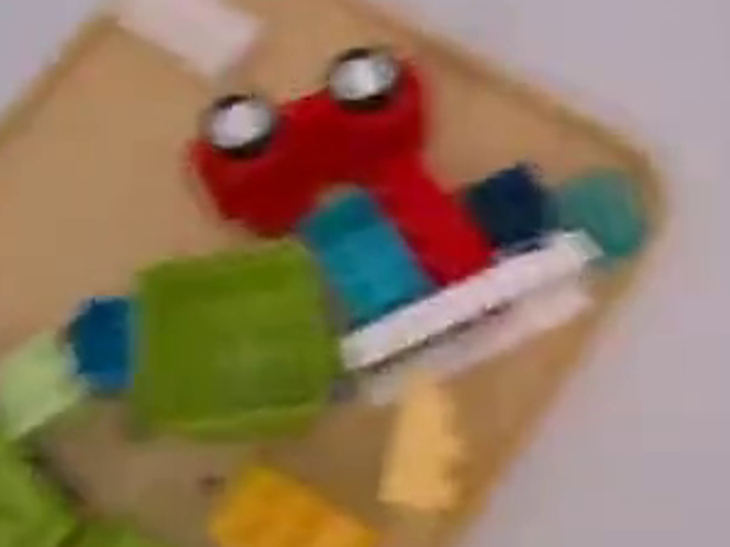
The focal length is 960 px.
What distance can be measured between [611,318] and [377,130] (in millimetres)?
118

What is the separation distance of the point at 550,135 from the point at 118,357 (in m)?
0.200

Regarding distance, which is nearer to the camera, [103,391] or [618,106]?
[103,391]

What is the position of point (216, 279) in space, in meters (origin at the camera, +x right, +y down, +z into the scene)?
(-0.053, 0.003, 0.358)

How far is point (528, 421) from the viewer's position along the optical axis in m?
0.362

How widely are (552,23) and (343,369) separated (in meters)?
0.200

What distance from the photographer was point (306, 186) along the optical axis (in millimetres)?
384

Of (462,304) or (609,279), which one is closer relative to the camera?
(462,304)

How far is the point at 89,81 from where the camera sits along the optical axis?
45.7 cm

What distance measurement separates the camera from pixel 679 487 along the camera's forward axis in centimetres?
34.8

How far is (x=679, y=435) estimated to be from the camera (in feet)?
1.167

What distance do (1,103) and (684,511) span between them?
35.1 centimetres

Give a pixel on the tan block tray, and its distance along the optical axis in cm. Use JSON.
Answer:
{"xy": [57, 203], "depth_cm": 43.3}

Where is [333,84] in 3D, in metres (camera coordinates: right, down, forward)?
(-0.011, -0.069, 0.368)

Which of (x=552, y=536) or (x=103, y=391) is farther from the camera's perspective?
(x=103, y=391)

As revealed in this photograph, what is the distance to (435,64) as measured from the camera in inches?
17.17

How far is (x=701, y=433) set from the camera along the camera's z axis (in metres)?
0.355

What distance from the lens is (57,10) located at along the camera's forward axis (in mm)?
482
